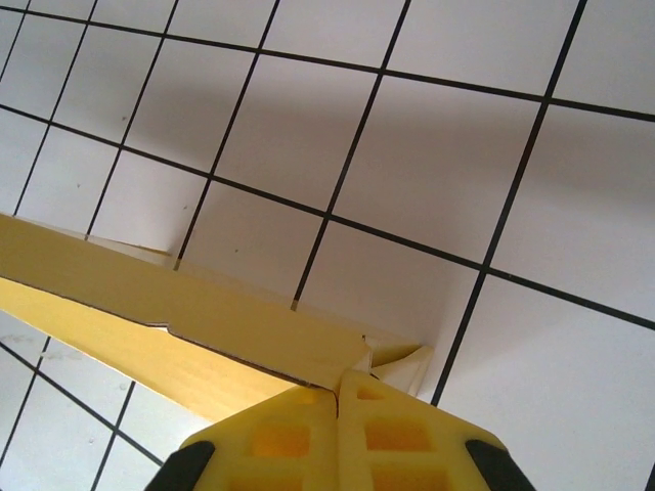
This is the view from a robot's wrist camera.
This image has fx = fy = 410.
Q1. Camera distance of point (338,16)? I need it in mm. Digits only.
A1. 278

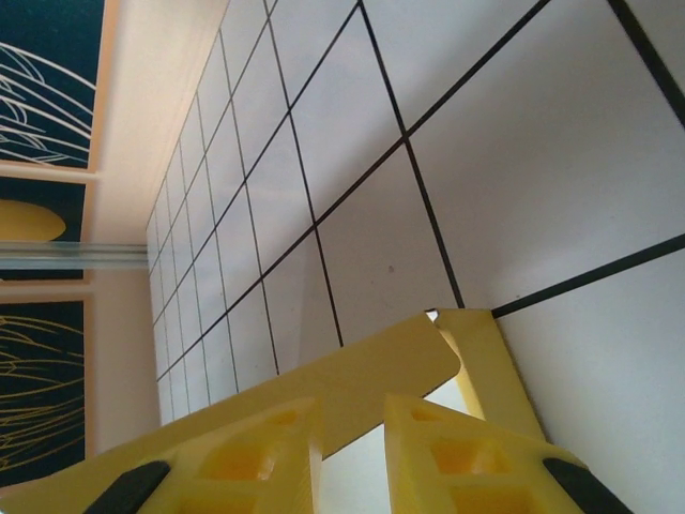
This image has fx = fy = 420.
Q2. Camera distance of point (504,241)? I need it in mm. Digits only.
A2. 170

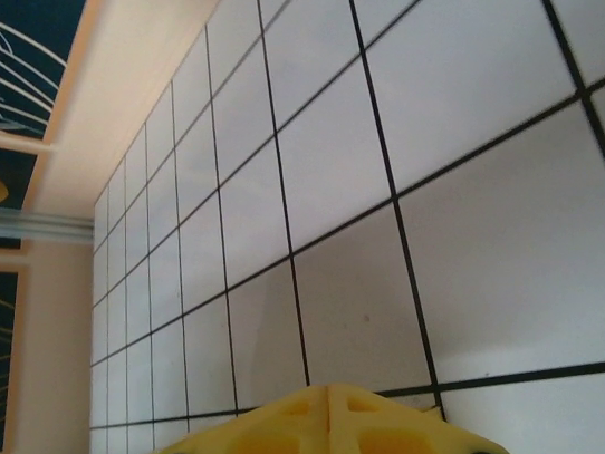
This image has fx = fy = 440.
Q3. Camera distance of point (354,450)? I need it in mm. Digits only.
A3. 63

